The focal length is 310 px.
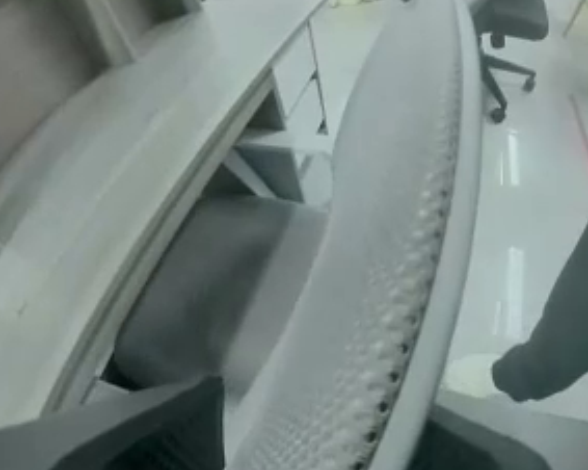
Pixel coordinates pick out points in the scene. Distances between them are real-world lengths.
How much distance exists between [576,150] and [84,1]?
1796mm

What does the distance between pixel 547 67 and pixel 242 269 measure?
2.122m

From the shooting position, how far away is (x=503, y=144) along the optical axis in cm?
118.8

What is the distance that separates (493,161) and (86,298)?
1.400 meters

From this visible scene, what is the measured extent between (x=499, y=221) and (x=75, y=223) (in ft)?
3.954

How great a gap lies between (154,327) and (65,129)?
1.323ft

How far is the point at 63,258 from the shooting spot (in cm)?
28.8

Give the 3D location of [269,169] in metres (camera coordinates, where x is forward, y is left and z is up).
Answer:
(0.751, 0.061, 0.160)

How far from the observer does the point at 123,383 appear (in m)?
0.579

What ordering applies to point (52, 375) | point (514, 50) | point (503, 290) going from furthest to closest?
point (514, 50) > point (503, 290) > point (52, 375)

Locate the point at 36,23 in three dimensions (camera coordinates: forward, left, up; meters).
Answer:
(0.447, 0.513, 0.420)

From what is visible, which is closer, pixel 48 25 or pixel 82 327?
pixel 82 327

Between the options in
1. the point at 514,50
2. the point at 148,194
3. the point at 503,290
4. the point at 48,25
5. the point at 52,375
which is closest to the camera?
the point at 52,375

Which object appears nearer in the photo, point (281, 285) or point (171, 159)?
point (171, 159)

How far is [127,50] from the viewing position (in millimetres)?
545

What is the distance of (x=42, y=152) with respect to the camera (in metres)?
0.443

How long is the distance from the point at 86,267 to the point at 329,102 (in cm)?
150.0

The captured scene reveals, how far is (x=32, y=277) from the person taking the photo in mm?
284

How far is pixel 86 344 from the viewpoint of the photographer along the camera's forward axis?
9.69 inches

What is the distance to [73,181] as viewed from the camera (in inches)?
14.29

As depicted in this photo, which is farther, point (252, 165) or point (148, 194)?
point (252, 165)

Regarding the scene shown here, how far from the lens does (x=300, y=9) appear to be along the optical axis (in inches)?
21.48

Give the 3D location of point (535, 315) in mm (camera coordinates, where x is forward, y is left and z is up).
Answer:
(817, -747, -250)
